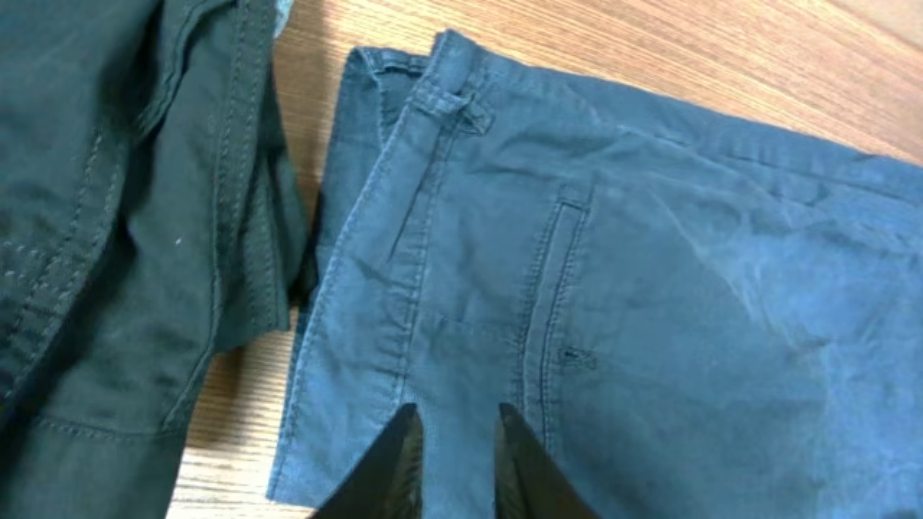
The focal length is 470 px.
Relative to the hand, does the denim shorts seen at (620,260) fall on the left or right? Right.
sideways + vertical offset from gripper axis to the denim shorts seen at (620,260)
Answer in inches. Right 3.4 inches, then down 1.6 inches.
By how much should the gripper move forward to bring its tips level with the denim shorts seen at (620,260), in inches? 6.3 inches.
